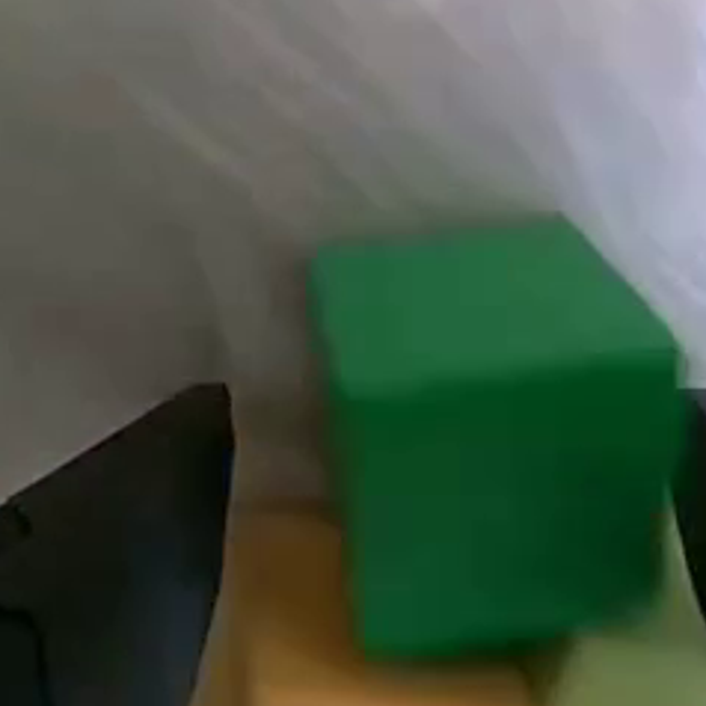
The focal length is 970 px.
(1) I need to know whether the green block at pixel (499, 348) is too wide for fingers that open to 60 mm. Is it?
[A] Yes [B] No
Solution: [B]
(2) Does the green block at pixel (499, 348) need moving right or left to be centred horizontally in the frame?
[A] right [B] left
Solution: [B]
